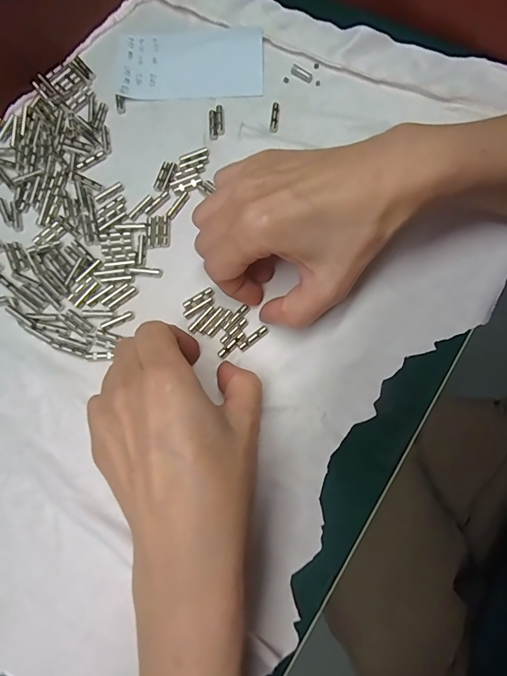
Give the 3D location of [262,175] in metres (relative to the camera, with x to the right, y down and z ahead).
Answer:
(0.004, -0.078, 0.184)

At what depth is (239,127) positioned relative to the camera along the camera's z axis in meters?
0.26

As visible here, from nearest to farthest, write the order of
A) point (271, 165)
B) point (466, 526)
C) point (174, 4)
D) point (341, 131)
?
1. point (271, 165)
2. point (341, 131)
3. point (174, 4)
4. point (466, 526)

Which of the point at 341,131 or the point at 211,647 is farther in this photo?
the point at 341,131

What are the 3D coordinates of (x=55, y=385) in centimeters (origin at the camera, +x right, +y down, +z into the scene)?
(-11.8, 2.8, 22.7)

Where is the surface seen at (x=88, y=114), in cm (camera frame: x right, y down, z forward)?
(-11.5, -15.5, 26.4)

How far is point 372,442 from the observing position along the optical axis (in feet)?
0.70

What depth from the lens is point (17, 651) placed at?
0.20 metres

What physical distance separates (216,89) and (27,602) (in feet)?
1.10

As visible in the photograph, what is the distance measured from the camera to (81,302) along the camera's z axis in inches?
9.27

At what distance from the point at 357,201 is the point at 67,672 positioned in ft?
0.90

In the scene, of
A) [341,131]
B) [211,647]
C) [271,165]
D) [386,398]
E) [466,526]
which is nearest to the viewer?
[211,647]

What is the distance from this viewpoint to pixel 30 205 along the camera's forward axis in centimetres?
25.1

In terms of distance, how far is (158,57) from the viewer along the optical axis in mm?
276

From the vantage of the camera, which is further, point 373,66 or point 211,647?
point 373,66

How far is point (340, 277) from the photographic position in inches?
7.35

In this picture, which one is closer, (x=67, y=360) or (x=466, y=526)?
(x=67, y=360)

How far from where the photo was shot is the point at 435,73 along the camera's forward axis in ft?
0.87

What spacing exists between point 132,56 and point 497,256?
0.29m

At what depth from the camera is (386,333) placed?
0.745 ft

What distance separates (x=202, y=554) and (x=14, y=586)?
13.8 cm

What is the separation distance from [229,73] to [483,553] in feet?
1.41

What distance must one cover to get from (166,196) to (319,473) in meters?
0.20
